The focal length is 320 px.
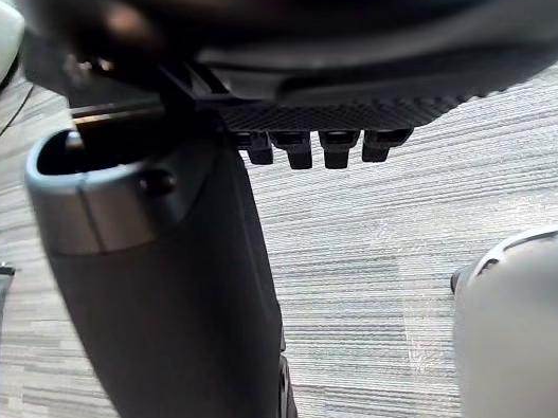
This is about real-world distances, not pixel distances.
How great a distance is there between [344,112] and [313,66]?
0.026m

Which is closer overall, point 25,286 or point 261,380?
point 261,380

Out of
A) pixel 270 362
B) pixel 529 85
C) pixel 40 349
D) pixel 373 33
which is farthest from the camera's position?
pixel 40 349

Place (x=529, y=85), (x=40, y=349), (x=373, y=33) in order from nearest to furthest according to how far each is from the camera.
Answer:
1. (x=373, y=33)
2. (x=529, y=85)
3. (x=40, y=349)

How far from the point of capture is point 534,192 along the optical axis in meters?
0.485

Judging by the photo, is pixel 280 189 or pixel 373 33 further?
pixel 280 189

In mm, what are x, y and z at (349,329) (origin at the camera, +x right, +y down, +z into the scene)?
(132, 224, 583)

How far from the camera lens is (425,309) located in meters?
0.532

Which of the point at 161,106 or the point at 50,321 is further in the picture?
the point at 50,321

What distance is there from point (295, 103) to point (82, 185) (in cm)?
3.8

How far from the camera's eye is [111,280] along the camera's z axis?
4.7 centimetres

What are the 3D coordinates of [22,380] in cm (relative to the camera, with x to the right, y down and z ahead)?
(-74.0, 49.7, 96.4)

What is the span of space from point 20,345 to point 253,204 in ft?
4.117

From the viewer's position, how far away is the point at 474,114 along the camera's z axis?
541 millimetres

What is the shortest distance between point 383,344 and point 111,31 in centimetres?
60.9

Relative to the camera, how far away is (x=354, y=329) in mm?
579

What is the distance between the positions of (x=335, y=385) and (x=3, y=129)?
4.707 feet

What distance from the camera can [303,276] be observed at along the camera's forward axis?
637mm

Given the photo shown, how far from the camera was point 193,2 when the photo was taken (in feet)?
0.146

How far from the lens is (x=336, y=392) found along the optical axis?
22.75 inches

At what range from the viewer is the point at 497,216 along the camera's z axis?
502mm

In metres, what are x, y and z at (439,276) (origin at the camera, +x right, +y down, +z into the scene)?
(0.276, 0.116, 0.527)

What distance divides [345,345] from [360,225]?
22.4cm
